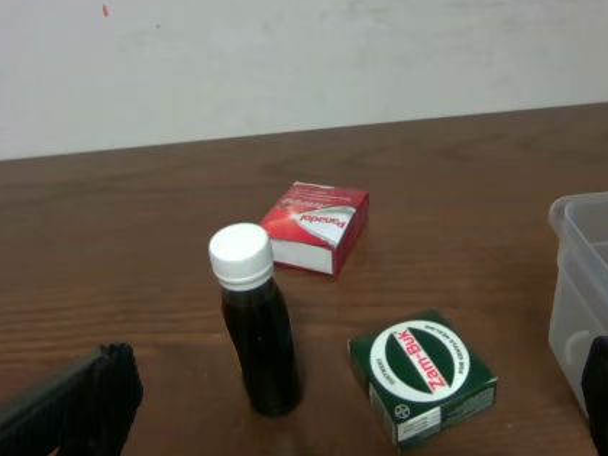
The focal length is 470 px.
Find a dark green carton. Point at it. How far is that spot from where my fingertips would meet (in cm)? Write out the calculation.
Where the fingertips would meet: pixel (345, 364), depth ≈ 9.5 cm
Dark green carton: pixel (427, 382), depth ≈ 25.0 cm
Forward = object depth − fingertip depth = 25.0 − 9.5 = 15.5 cm
Right of the fingertips ≈ 4.2 cm
Down from the fingertips ≈ 6.5 cm
Distance = √(forward² + right² + down²) = √(15.5² + 4.2² + 6.5²) = 17.3 cm
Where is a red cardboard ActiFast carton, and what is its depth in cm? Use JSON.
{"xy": [314, 220], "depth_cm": 37.6}
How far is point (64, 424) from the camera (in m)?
0.073
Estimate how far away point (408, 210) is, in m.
0.442
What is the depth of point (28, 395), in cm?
6.9
